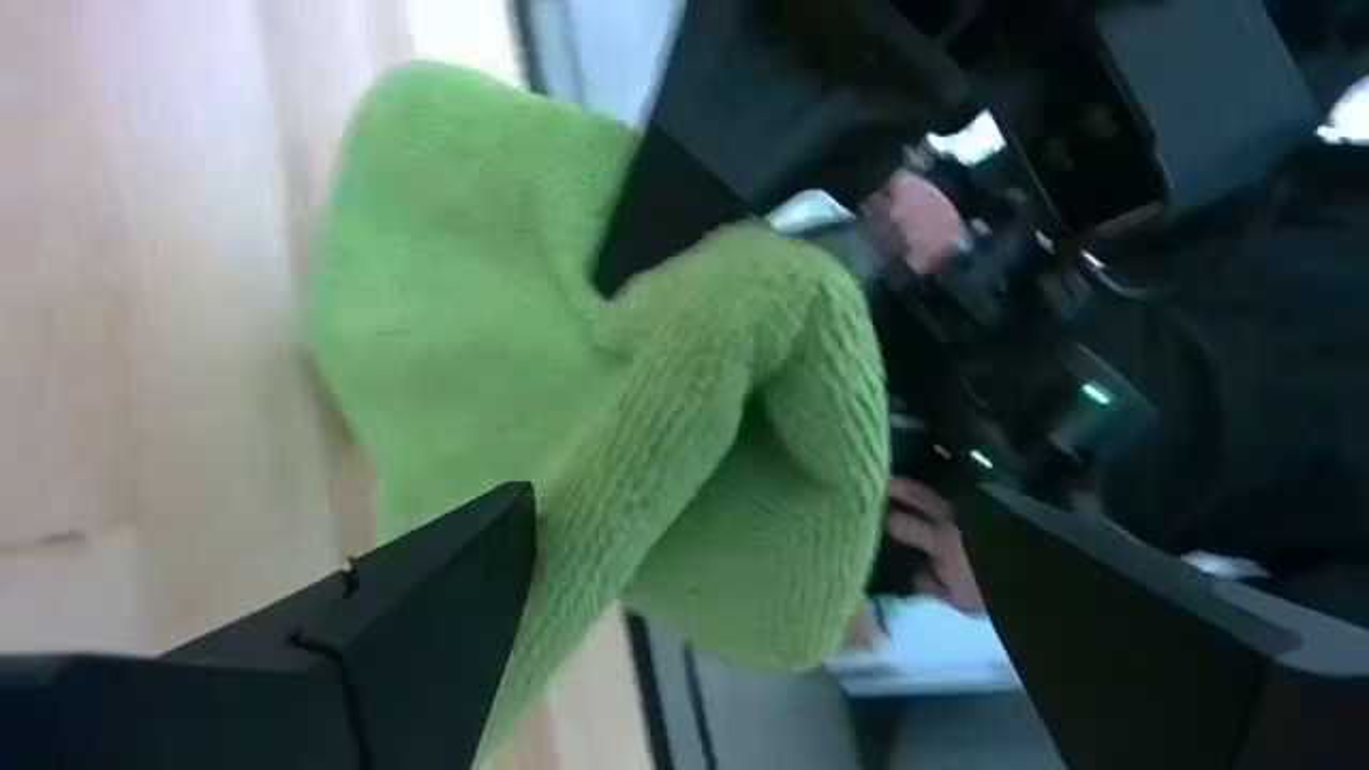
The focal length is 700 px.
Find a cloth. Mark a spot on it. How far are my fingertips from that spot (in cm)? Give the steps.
Where the fingertips would meet: at (754, 513), depth ≈ 11.0 cm
Cloth: at (677, 403), depth ≈ 11.0 cm
Forward = object depth − fingertip depth = 11.0 − 11.0 = 0.0 cm
Right of the fingertips ≈ -1.2 cm
Down from the fingertips ≈ -1.7 cm
Total distance = √(forward² + right² + down²) = √(0.0² + (-1.2)² + (-1.7)²) = 2.1 cm
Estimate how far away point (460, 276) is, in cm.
15.5
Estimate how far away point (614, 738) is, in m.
0.285
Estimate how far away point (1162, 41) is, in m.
0.139
